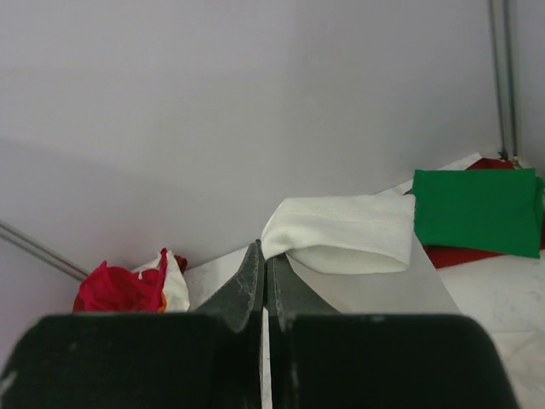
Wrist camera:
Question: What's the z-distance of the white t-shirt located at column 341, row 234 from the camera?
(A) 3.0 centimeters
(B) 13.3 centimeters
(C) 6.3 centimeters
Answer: B

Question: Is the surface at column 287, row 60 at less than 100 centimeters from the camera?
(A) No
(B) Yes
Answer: B

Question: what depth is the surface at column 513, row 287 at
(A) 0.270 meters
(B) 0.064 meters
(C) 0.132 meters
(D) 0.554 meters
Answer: D

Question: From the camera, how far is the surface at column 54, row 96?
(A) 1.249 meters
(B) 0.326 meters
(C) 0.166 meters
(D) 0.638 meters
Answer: D

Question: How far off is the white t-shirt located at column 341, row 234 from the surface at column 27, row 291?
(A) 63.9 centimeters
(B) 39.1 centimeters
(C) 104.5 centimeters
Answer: C

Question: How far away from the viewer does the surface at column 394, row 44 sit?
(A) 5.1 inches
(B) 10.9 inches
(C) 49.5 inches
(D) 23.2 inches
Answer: D

